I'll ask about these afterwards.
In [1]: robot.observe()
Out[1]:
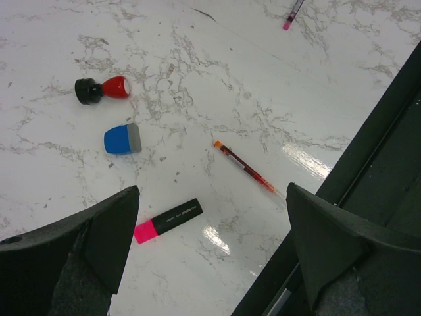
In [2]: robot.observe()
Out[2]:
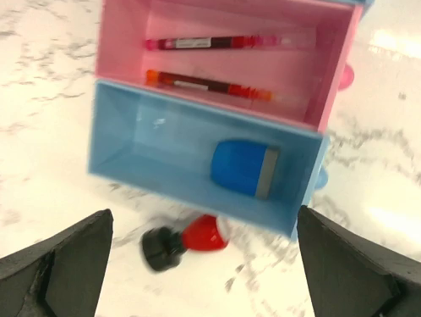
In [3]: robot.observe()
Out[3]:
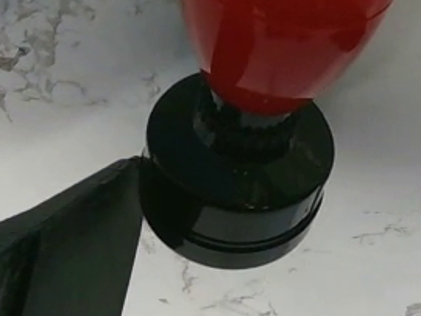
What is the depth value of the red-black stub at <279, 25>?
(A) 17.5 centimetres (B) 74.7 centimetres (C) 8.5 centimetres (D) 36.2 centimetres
(C) 8.5 centimetres
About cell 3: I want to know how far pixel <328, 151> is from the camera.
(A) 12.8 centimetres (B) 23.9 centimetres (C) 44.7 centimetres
(A) 12.8 centimetres
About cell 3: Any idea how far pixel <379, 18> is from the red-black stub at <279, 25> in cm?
1.7 centimetres
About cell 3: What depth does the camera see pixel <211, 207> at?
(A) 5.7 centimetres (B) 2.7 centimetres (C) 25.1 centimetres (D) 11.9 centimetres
(D) 11.9 centimetres
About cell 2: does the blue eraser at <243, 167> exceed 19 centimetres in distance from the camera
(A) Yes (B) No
(A) Yes
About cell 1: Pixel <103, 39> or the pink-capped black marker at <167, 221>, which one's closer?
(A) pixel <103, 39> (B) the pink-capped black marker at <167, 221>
(B) the pink-capped black marker at <167, 221>
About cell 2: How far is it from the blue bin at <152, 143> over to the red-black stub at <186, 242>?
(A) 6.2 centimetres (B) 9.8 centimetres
(B) 9.8 centimetres
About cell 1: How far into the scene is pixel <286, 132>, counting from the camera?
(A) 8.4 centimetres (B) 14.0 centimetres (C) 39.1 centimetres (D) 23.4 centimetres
(C) 39.1 centimetres
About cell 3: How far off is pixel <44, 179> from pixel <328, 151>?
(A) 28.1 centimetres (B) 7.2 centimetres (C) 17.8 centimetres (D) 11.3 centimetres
(D) 11.3 centimetres
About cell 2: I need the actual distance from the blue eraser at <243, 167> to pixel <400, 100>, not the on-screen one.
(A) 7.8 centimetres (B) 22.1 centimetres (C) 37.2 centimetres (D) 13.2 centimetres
(D) 13.2 centimetres
